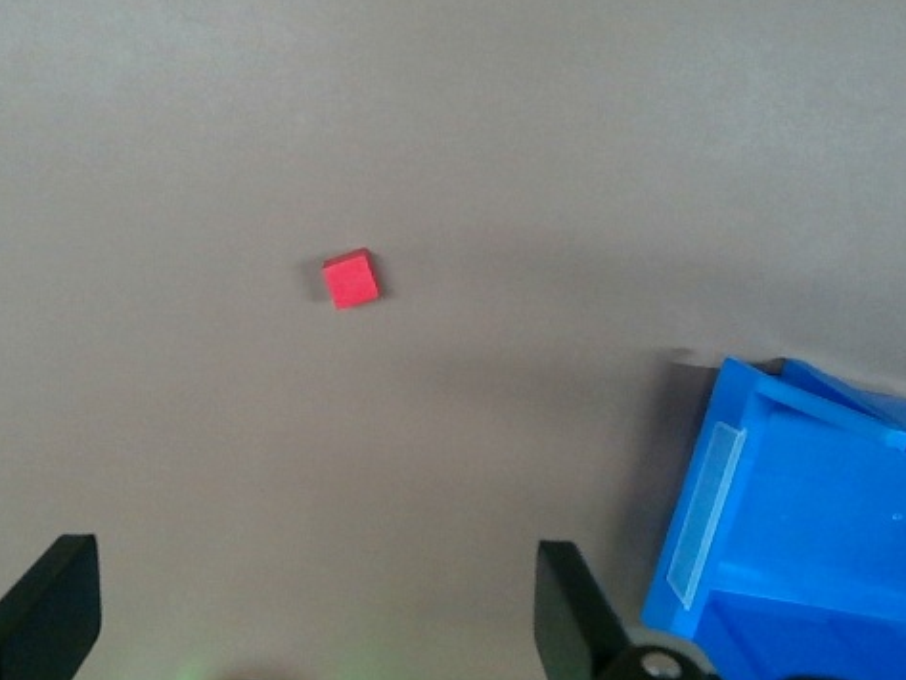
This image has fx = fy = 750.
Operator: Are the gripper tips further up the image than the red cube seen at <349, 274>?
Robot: No.
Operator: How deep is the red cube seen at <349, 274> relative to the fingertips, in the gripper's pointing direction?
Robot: Around 42.2 centimetres.
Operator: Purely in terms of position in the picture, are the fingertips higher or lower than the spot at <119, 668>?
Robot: Higher.
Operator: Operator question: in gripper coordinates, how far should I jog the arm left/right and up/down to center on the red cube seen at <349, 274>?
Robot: 0.3 centimetres left, then 5.1 centimetres up.
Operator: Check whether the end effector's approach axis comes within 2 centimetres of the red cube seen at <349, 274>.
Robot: No.
